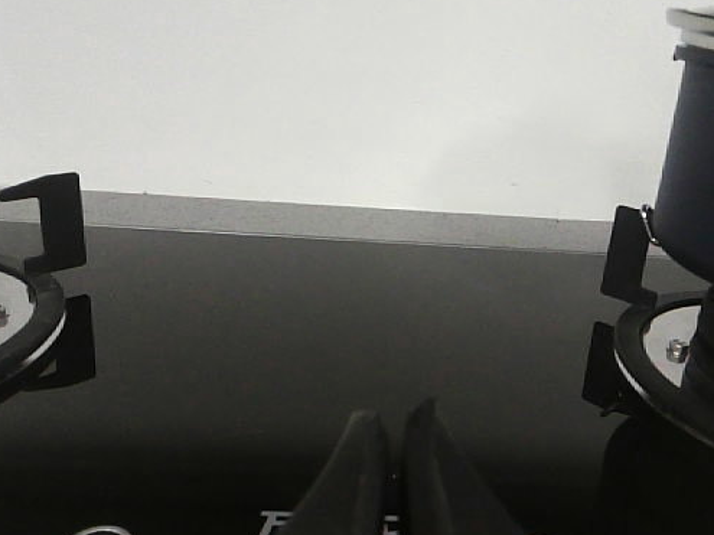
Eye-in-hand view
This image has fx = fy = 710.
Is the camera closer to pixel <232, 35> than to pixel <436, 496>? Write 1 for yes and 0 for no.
0

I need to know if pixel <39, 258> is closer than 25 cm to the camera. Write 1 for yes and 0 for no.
0

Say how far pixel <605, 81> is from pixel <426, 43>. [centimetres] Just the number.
13.8

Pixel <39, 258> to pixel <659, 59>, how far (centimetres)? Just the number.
43.9

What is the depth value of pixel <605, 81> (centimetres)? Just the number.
52.7

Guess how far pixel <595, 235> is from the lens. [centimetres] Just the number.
51.8

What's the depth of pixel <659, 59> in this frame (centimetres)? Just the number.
52.0

